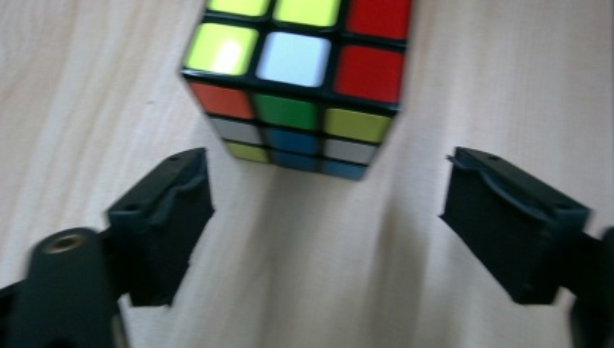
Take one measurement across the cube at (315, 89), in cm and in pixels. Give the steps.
Actual size ≈ 5.3 cm
Opposite edges: (190, 89), (400, 89)
Size in pixels = 400 − 190 = 210 px
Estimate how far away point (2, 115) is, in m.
0.139
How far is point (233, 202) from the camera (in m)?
0.125
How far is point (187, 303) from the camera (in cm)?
11.4
